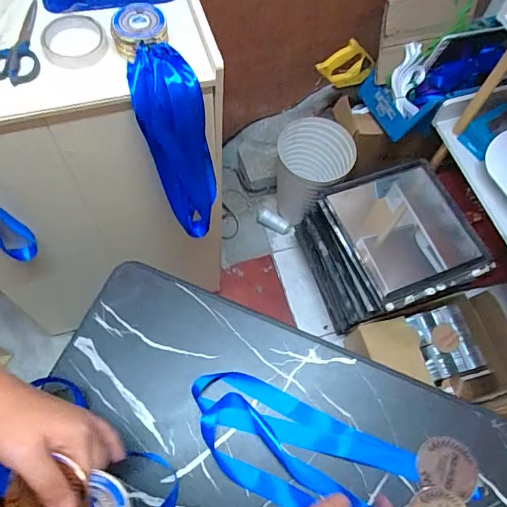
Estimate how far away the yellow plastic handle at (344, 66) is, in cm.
120.5
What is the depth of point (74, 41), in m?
0.641
